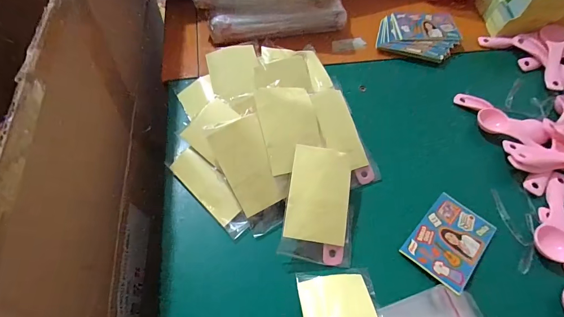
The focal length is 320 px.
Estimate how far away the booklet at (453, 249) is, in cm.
32.0
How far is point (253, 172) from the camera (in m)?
0.318
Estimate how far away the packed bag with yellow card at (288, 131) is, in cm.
33.5
